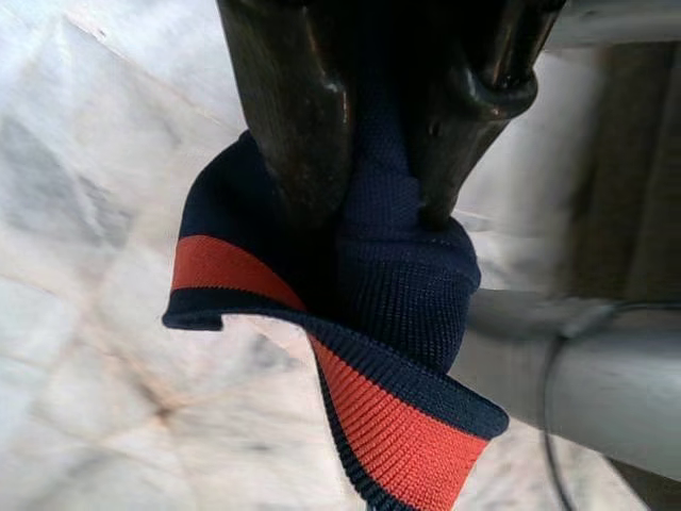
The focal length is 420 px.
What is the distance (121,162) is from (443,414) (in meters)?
0.78

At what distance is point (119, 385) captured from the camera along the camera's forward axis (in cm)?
82.5

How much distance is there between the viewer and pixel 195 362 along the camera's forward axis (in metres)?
0.83

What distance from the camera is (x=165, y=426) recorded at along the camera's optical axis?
0.86 meters

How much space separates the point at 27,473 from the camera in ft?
2.76

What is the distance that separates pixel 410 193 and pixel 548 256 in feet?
3.12

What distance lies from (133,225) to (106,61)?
26.8cm

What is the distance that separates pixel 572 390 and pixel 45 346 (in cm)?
88.7

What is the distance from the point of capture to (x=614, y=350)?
21.9 cm

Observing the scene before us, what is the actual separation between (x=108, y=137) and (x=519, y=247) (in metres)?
0.81

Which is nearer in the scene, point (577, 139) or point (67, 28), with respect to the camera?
point (67, 28)

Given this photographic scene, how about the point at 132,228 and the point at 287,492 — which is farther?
the point at 287,492

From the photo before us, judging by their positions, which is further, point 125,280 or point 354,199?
point 125,280

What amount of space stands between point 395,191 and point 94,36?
80.0 cm

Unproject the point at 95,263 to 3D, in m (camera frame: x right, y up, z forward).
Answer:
(-0.440, -0.001, 0.756)

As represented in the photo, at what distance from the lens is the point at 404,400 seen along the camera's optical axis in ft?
0.21

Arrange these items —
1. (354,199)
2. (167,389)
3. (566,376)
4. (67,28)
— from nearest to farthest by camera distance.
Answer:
(354,199) < (566,376) < (67,28) < (167,389)

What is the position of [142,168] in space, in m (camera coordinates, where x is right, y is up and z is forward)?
(-0.342, 0.162, 0.727)

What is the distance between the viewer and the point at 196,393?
0.85m

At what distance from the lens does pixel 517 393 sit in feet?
0.86

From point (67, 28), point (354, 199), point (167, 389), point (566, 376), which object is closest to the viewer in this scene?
point (354, 199)

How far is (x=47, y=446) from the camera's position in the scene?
2.739ft

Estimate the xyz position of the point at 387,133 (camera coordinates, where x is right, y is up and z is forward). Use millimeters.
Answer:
(7, 19, 61)
